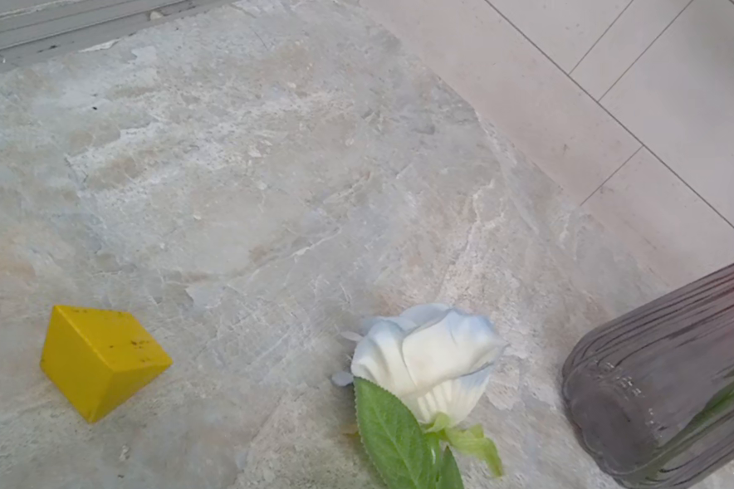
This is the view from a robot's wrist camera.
0.03 m of clearance, enough for the bloom?
a) Yes
b) No
b
Estimate how far from the lens the bloom is.
a) 0.239 m
b) 0.503 m
a
